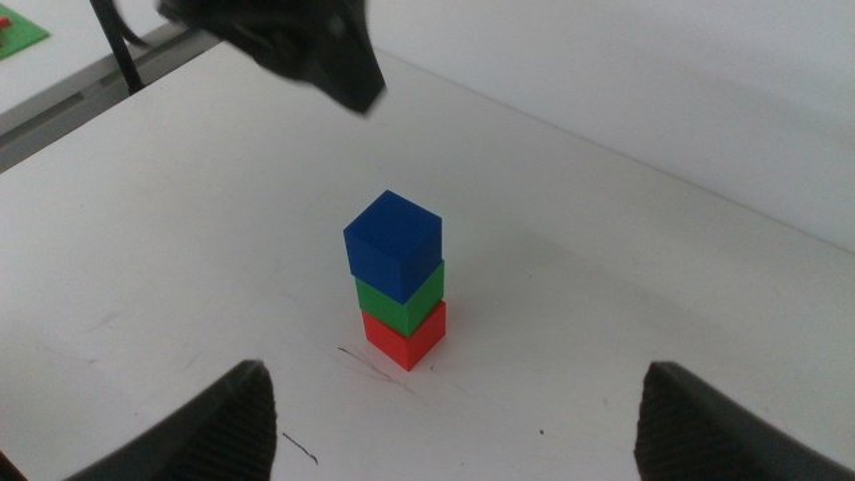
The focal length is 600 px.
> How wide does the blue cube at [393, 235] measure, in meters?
Around 0.070 m across.
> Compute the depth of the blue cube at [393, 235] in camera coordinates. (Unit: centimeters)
The depth is 41.7 cm.
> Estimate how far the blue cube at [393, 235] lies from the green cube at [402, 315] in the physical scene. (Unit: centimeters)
Best guess: 7.1 cm.
